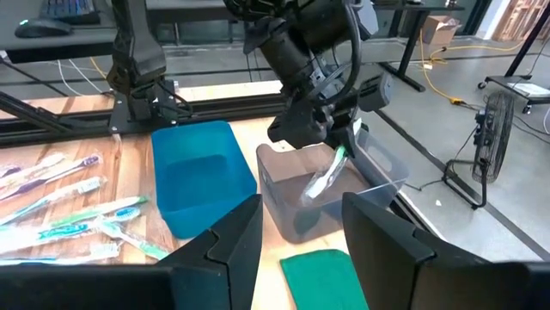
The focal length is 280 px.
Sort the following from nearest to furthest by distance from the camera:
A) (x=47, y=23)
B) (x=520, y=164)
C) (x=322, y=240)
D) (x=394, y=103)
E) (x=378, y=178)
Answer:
(x=322, y=240) < (x=378, y=178) < (x=47, y=23) < (x=520, y=164) < (x=394, y=103)

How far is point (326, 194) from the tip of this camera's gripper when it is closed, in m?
0.354

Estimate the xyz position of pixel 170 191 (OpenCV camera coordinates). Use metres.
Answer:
(-0.174, 0.059, 0.436)

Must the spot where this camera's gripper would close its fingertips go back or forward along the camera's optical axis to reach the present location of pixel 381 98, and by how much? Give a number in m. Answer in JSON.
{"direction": "forward", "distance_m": 0.203}

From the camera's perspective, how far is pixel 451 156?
2.032 m

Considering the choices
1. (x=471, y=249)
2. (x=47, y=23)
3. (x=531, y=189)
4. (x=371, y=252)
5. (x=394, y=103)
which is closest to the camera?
(x=371, y=252)

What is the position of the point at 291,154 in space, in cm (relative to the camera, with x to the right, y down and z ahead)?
(1.8, 0.0, 45.8)

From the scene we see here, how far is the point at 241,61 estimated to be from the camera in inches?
127.90

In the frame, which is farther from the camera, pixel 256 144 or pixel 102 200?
pixel 256 144

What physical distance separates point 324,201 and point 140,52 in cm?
39.1

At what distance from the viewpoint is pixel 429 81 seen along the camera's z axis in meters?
3.113

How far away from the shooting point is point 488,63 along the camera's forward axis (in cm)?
369.8

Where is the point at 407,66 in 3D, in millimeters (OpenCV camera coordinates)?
(1577, -1087, 3424)

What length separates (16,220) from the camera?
375 millimetres

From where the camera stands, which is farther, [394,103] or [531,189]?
[394,103]

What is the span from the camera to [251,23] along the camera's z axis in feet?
1.207

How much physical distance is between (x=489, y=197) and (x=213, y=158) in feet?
6.270

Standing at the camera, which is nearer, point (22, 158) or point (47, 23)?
point (22, 158)

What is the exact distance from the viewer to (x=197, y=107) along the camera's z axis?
636mm

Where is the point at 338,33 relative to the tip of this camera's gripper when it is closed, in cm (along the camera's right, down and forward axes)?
(4.9, -14.4, 17.7)

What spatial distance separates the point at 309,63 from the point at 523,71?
401.9 cm

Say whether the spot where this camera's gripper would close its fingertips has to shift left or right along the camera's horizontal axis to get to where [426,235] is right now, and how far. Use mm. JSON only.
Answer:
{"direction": "right", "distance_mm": 26}

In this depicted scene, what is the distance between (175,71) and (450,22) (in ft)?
12.270

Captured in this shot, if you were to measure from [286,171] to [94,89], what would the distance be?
8.550 ft

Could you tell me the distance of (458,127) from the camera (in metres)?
2.367

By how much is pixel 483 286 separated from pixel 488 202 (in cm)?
209.8

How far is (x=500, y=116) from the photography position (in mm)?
1538
